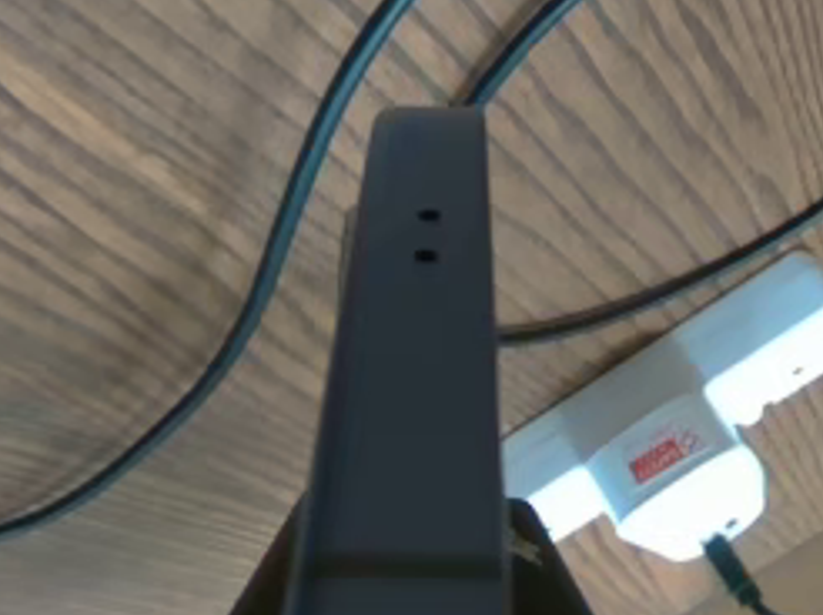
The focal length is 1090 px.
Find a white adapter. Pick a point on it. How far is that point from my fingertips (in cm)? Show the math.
Where the fingertips would meet: at (414, 549), depth ≈ 9.5 cm
White adapter: at (633, 452), depth ≈ 35.3 cm
Ahead = object depth - fingertip depth = 35.3 - 9.5 = 25.8 cm
Right of the fingertips ≈ 6.9 cm
Down from the fingertips ≈ 6.0 cm
Straight-line distance = √(ahead² + right² + down²) = √(25.8² + 6.9² + 6.0²) = 27.4 cm
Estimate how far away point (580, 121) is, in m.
0.271
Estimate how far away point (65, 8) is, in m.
0.187
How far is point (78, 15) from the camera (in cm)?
18.9
